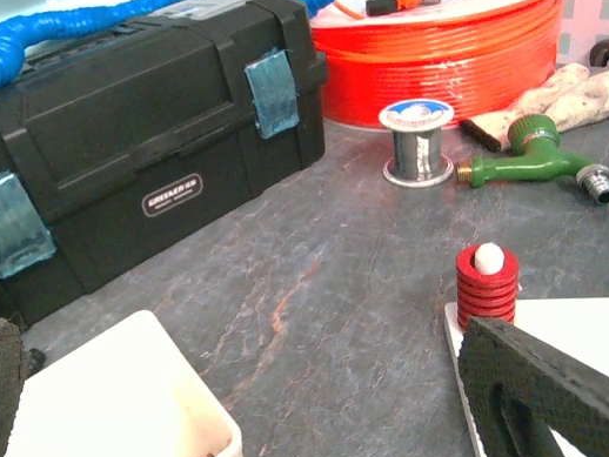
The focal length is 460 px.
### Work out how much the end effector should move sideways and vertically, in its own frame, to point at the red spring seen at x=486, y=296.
To center the red spring seen at x=486, y=296 on the tool axis, the gripper moves 13.1 centimetres right and 8.2 centimetres down.

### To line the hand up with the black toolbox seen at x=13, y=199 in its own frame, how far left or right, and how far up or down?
Move the gripper 17.3 centimetres left and 6.9 centimetres down.

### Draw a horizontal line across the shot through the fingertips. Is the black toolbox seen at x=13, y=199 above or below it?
The black toolbox seen at x=13, y=199 appears above the fingertips in the shot.

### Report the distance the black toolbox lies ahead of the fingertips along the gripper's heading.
Estimated 23.1 centimetres.

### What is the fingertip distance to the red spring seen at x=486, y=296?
20.4 centimetres in a straight line.

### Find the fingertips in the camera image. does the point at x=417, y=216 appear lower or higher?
In the camera image, the point at x=417, y=216 appears higher than the fingertips.

